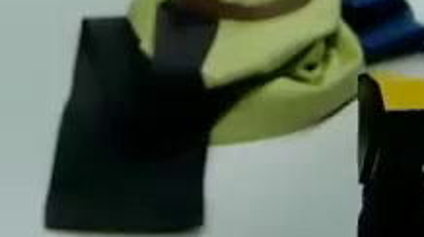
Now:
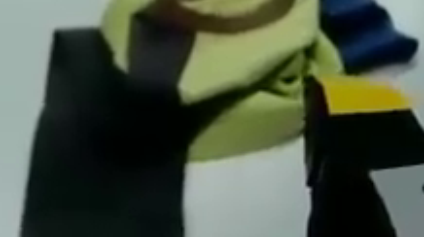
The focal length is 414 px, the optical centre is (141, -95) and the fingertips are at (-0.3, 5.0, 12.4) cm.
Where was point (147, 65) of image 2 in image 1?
[171, 52]
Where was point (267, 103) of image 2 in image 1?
[288, 89]
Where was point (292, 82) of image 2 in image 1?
[313, 69]
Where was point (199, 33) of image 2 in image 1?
[222, 21]
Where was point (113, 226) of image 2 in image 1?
[135, 206]
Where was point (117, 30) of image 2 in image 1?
[144, 18]
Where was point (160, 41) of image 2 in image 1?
[184, 29]
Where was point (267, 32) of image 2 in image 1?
[288, 20]
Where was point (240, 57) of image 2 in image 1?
[262, 44]
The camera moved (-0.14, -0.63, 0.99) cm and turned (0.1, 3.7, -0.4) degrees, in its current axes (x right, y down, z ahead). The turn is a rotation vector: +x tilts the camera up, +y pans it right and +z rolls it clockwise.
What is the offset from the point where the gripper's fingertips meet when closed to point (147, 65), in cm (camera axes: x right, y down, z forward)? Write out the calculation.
Match in image 1: (171, 52)
Lens distortion: too large to triangulate
Depth by eye ≈ 24.5 cm
Right of the camera ≈ 0.4 cm
Down from the camera ≈ 10.0 cm
From the fingertips = (right, down, depth) - fingertips = (0.4, 10.0, 24.5) - (-0.3, 5.0, 12.4) = (0.7, 5.0, 12.1) cm
Is that point where the fingertips would close? no
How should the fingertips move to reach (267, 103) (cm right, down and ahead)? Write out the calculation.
Match in image 1: (288, 89)
Lens distortion: too large to triangulate
Depth by eye ≈ 23.7 cm
Right of the camera ≈ 8.2 cm
Down from the camera ≈ 12.9 cm
From the fingertips = (right, down, depth) - fingertips = (8.2, 12.9, 23.7) - (-0.3, 5.0, 12.4) = (8.5, 7.9, 11.3) cm
Is that point where the fingertips would close? no
